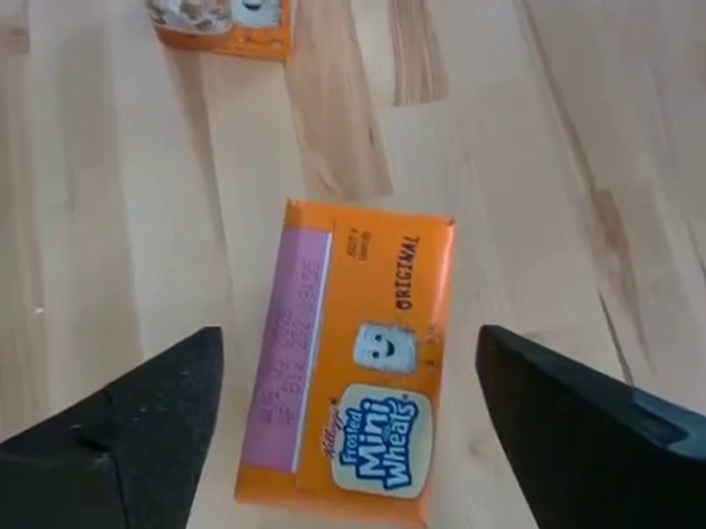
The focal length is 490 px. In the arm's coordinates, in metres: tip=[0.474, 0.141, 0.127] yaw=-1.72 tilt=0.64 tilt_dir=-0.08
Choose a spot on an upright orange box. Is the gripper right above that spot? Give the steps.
Upright orange box: at (349, 371)
Going straight down, the gripper lands at: (364, 355)
Gap right in the image ≈ -0.004 m
Gap up in the image ≈ -0.004 m
Image right, in the arm's axes = (cos(yaw), sin(yaw)) = (cos(-1.72), sin(-1.72)) = (-0.149, -0.989)
Image up, in the arm's axes = (-sin(yaw), cos(yaw)) = (0.989, -0.149)
Move = gap right · image right + gap up · image up = -0.004 · (-0.149, -0.989) + (-0.004) · (0.989, -0.149) = (-0.003, 0.005) m
New position = tip + move = (0.474, 0.141) + (-0.003, 0.005) = (0.471, 0.146) m
Distance to move = √((-0.003)² + 0.005²) = 0.006 m
Lined up (within 0.02 m)? 0.006 < 0.02, so yes
